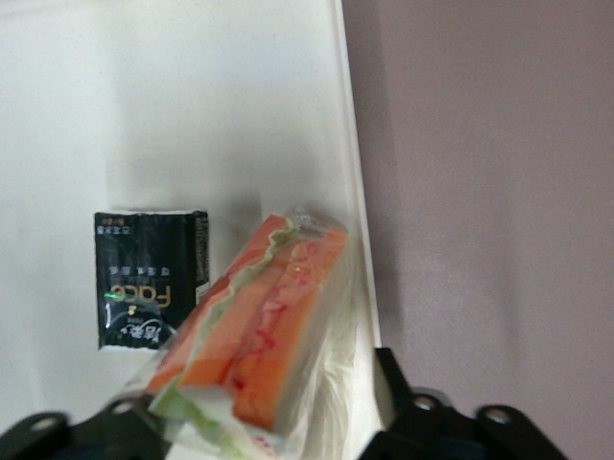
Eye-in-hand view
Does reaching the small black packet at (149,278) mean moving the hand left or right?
Left
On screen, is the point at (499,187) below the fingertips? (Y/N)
N
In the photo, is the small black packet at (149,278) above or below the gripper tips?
Above
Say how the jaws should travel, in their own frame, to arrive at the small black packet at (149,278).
Left: 7.1 cm, up: 2.6 cm, forward: 3.2 cm
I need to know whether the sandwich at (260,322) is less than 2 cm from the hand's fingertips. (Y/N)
N
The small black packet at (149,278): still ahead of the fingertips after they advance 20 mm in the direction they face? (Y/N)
Y
